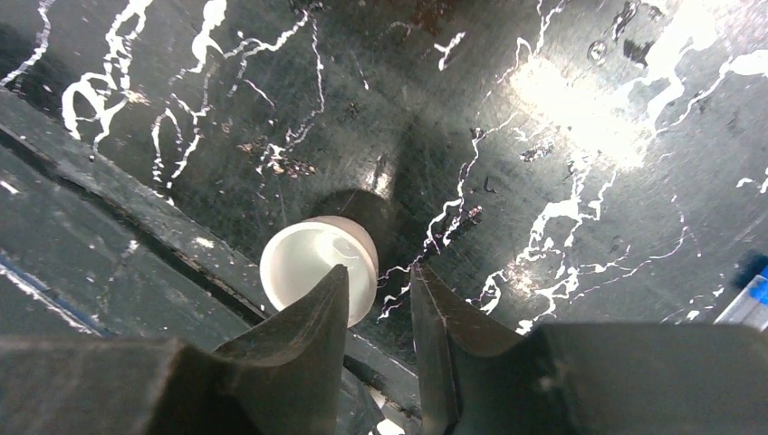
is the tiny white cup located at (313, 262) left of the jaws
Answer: yes
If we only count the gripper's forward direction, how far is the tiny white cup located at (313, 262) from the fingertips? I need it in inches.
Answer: About 0.4 inches.
